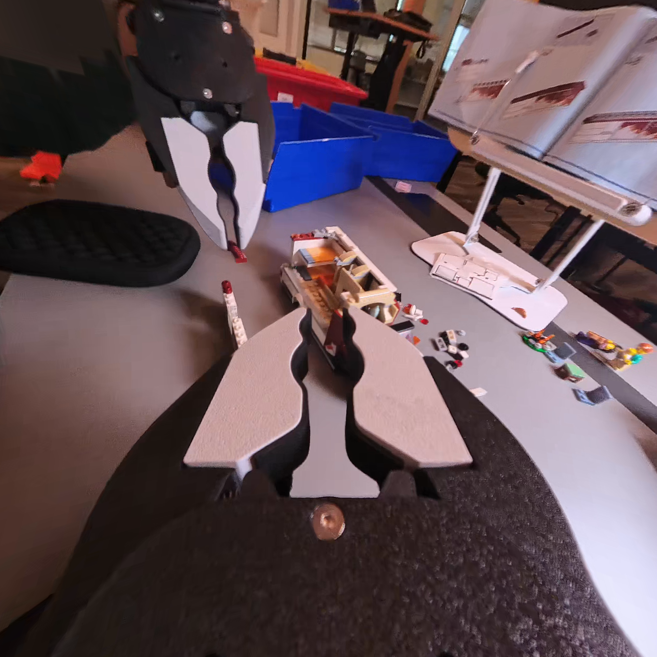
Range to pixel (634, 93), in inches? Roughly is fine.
I'd say 10 in.

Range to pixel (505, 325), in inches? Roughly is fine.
I'd say 14 in.

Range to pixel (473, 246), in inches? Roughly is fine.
I'd say 20 in.

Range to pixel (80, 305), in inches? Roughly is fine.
I'd say 10 in.

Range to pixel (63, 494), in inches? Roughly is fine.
I'd say 6 in.

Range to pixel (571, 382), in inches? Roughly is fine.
I'd say 12 in.

